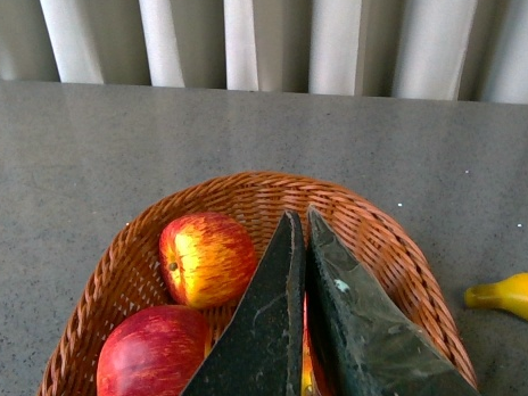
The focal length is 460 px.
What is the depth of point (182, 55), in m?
0.663
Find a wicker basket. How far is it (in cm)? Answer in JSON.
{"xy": [125, 283], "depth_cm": 31.9}
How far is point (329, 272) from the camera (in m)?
0.078
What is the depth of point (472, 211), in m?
0.458
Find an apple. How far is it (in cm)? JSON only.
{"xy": [208, 261], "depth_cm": 30.0}
